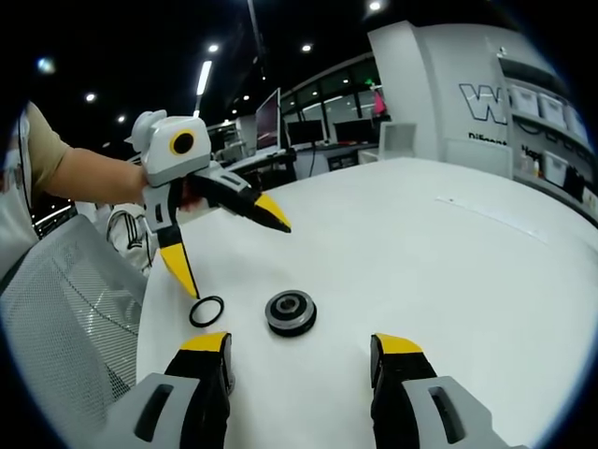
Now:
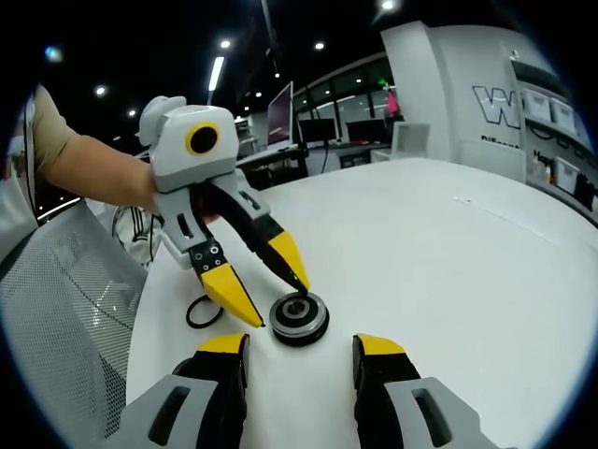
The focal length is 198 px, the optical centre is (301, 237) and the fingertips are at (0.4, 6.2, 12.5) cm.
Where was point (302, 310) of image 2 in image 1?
[293, 305]
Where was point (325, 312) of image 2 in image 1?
[313, 307]
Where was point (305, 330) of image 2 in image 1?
[295, 322]
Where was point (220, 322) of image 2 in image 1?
[221, 319]
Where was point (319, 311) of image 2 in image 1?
[307, 305]
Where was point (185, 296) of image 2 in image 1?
[186, 299]
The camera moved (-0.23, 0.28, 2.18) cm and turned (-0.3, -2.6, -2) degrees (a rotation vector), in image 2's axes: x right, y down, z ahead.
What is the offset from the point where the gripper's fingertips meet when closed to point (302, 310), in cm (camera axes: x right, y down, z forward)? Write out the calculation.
In image 1: (293, 305)
Lens distortion: small
With the camera's turn undone = (293, 305) rotated by (0.3, 2.6, 2) degrees = (300, 304)
Disparity in y = 304 - 310 = -6 px, too small to triangulate
Estimated depth ≈ 13.8 cm
Right of the camera ≈ 0.0 cm
Down from the camera ≈ 5.3 cm
From the fingertips = (right, down, depth) - fingertips = (0.0, 5.3, 13.8) - (0.4, 6.2, 12.5) = (-0.4, -0.9, 1.3) cm
Would closing now pinch that exact spot? maybe
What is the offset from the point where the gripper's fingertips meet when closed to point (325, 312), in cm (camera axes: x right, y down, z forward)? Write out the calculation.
In image 1: (313, 307)
Lens distortion: small
With the camera's turn undone = (313, 307) rotated by (0.3, 2.6, 2) degrees = (320, 307)
Disparity in x = 320 - 325 = -5 px, too small to triangulate
Estimated depth ≈ 13.4 cm
Right of the camera ≈ 1.7 cm
Down from the camera ≈ 5.4 cm
From the fingertips = (right, down, depth) - fingertips = (1.7, 5.4, 13.4) - (0.4, 6.2, 12.5) = (1.3, -0.8, 0.9) cm
Would closing now pinch that exact spot? maybe
